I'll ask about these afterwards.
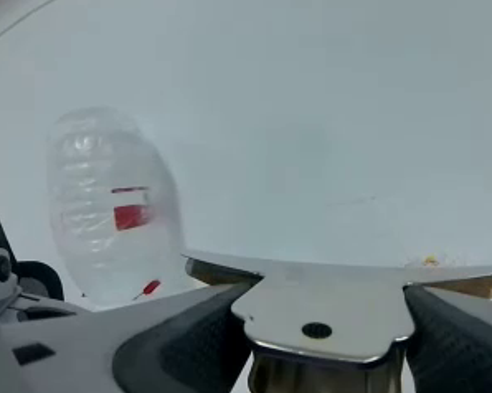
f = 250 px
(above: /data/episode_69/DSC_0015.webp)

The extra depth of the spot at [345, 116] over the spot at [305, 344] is 61 cm.
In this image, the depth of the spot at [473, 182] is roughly 56 cm.
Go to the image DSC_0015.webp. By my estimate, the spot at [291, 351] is 6 cm from the camera.
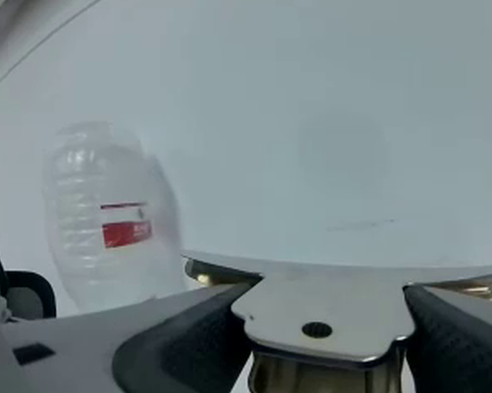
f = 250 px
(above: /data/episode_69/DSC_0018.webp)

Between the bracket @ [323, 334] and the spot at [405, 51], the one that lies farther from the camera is the spot at [405, 51].
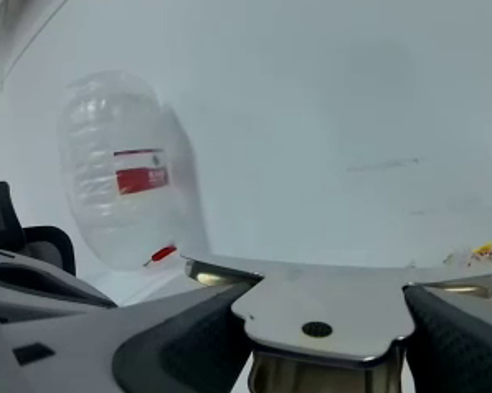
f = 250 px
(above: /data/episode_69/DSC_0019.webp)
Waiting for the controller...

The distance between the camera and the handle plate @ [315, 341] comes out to 6 cm.
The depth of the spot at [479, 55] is 33 cm.
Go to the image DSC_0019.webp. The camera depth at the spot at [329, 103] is 53 cm.
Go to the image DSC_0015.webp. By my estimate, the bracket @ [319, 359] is 6 cm from the camera.
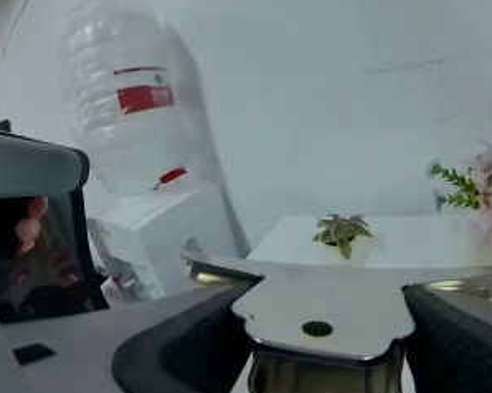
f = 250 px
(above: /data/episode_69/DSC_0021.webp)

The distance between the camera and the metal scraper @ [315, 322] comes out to 9 cm.
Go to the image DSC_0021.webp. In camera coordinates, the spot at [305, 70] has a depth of 50 cm.
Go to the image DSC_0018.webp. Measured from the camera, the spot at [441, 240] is 47 cm away.
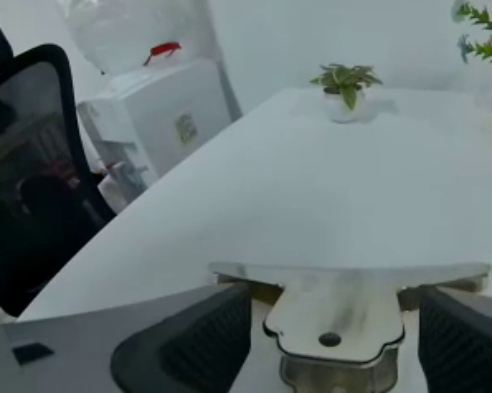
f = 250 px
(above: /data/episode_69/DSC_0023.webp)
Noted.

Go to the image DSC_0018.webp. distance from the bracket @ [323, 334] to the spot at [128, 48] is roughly 117 cm
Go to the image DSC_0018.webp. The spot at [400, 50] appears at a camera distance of 50 cm.
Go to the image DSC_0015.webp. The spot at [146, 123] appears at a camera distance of 85 cm.
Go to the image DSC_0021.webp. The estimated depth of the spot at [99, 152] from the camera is 60 cm.
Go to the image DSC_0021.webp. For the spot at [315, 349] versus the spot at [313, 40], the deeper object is the spot at [313, 40].
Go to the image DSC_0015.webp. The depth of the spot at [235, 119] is 76 cm.
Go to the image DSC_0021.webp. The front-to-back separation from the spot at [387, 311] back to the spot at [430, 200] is 36 cm.
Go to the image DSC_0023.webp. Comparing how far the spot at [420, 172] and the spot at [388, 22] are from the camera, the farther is the spot at [388, 22].
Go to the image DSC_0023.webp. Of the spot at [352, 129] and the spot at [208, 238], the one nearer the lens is the spot at [208, 238].
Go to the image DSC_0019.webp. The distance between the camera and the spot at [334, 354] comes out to 6 cm.
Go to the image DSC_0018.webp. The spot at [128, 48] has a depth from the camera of 92 cm.
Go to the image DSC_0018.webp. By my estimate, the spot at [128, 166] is 68 cm from the camera.
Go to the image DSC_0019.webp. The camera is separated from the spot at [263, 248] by 69 cm.
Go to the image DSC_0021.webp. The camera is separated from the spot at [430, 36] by 33 cm.
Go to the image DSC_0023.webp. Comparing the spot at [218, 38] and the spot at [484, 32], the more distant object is the spot at [218, 38].
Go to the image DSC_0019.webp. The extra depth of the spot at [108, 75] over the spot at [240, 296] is 52 cm.
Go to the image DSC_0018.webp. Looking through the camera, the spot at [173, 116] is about 80 cm away.
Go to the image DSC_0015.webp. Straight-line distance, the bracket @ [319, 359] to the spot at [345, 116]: 72 cm.
